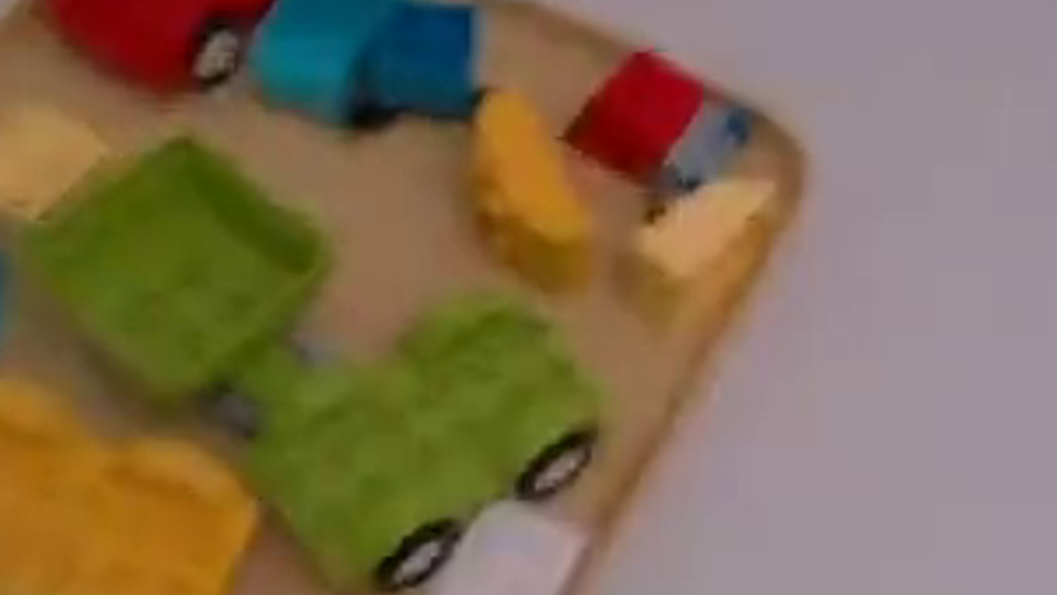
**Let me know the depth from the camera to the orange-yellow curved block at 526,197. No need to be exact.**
42 cm

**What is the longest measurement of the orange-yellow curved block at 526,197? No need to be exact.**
7 cm

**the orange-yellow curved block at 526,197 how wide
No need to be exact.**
3 cm

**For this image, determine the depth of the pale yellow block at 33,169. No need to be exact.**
42 cm

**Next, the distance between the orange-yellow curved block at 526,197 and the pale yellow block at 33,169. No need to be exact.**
15 cm

